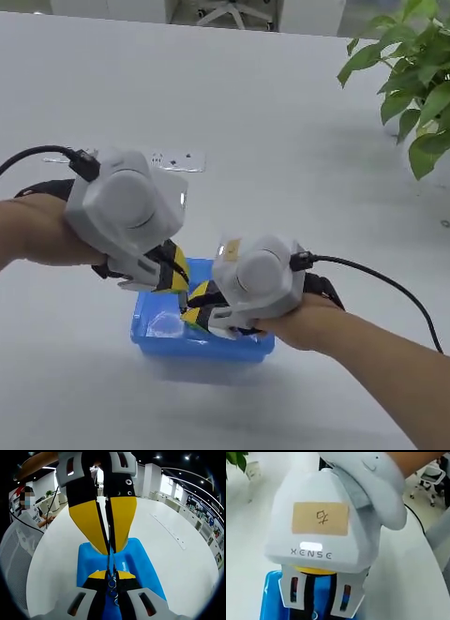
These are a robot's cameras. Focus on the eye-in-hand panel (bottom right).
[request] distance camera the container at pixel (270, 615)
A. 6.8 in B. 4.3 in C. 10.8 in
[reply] A
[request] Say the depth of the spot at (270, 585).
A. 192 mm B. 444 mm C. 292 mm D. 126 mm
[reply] A
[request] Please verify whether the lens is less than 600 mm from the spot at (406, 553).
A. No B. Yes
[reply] B
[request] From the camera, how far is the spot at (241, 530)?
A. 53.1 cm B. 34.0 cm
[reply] B
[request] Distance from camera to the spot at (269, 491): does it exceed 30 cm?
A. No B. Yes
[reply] B
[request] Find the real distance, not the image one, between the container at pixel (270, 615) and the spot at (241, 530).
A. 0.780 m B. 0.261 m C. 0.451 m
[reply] B
